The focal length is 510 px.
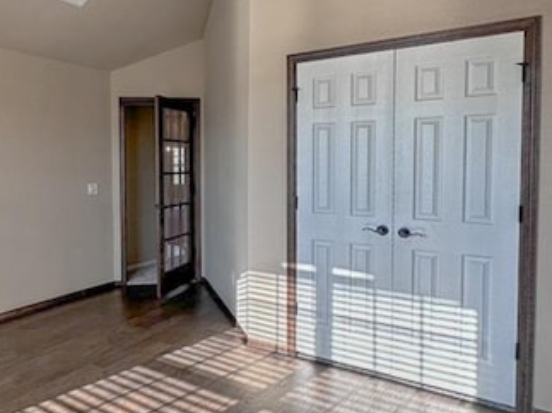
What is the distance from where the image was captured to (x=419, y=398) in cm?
320

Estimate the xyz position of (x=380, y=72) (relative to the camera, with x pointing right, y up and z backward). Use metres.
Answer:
(0.61, 0.82, -3.33)

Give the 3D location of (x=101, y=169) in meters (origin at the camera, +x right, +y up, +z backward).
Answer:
(-1.94, 0.41, -5.42)

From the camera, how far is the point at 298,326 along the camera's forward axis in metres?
3.69

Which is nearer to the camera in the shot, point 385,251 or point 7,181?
point 385,251

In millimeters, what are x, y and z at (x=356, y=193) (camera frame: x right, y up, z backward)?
(487, 79, -3446)

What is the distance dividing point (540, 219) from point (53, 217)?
13.2 feet

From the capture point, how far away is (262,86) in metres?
3.72

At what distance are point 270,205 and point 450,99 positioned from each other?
1313mm

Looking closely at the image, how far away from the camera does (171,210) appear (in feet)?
18.6

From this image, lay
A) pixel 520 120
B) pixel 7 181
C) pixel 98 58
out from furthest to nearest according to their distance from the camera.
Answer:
pixel 98 58 → pixel 7 181 → pixel 520 120

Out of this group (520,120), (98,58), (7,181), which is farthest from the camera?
(98,58)

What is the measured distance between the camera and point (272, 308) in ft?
12.4

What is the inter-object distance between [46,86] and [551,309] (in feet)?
14.3

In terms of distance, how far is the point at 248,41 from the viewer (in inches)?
149

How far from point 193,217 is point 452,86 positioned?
3.52 m

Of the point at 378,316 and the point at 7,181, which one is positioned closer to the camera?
the point at 378,316

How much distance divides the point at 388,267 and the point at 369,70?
4.03 ft

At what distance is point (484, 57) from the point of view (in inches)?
120

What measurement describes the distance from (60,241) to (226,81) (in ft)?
7.54

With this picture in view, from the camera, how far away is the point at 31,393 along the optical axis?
9.52ft

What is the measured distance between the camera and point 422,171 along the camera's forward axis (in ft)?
10.6

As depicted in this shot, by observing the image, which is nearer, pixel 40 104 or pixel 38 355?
pixel 38 355
